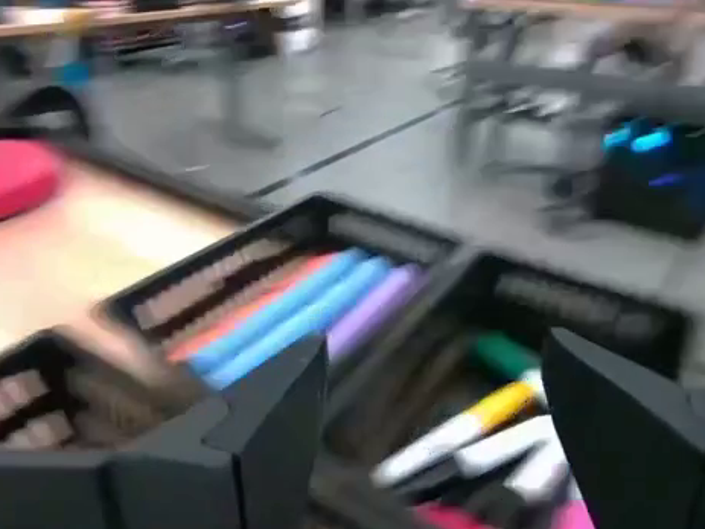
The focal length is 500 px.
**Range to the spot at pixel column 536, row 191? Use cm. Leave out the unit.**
240.9

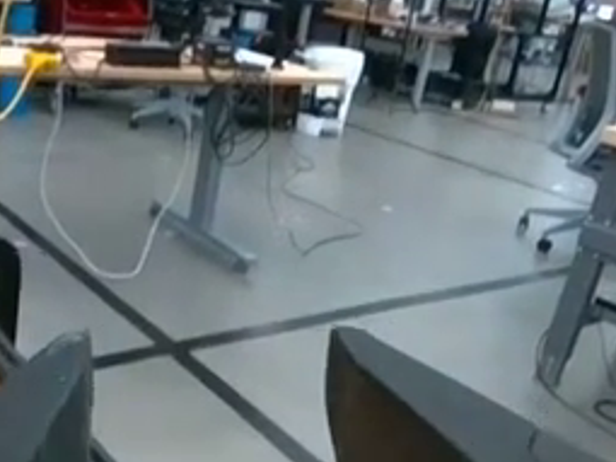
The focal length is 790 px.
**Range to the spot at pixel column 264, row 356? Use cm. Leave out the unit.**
240.5

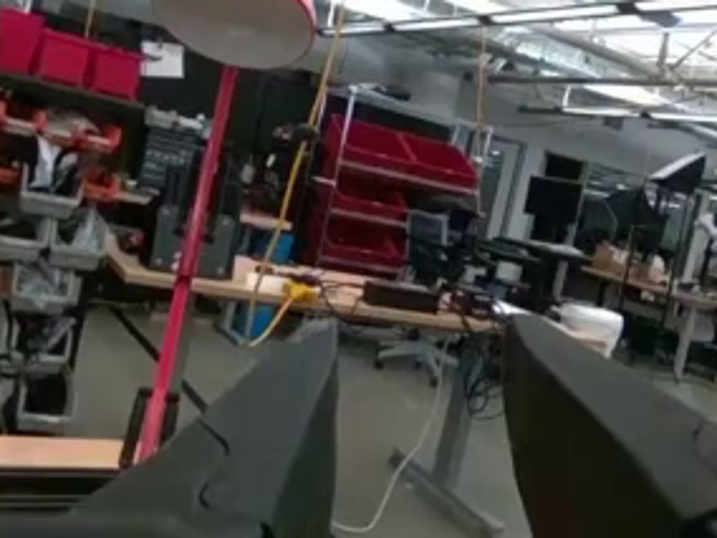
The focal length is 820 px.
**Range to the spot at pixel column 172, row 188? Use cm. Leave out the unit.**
231.6

